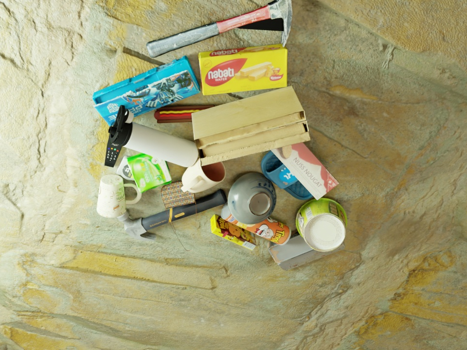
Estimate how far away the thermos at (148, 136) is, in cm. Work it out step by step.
Edge pixels: (114, 123), (193, 164)
Actual size across the view ≈ 21.9 cm
Apparent size = √((193 - 114)² + (164 - 123)²) = 89 px
Focal length ≈ 450 px
Distance = focal length × actual size / apparent size = 450 × 21.9 / 89 = 110.7 cm
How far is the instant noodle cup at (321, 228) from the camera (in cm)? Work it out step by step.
Edge pixels: (322, 197), (322, 251)
Actual size across the view ≈ 15.5 cm
Apparent size = 251 - 197 = 54 px
Distance = focal length × actual size / apparent size = 450 × 15.5 / 54 = 129.2 cm
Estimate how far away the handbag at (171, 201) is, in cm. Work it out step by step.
Edge pixels: (164, 185), (190, 251)
Actual size across the view ≈ 19.5 cm
Apparent size = √((190 - 164)² + (251 - 185)²) = 71 px
Distance = focal length × actual size / apparent size = 450 × 19.5 / 71 = 123.6 cm
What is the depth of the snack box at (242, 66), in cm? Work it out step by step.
Edge pixels: (200, 74), (287, 65)
Actual size across the view ≈ 20.1 cm
Apparent size = √((287 - 200)² + (74 - 65)²) = 87 px
Distance = focal length × actual size / apparent size = 450 × 20.1 / 87 = 104.0 cm
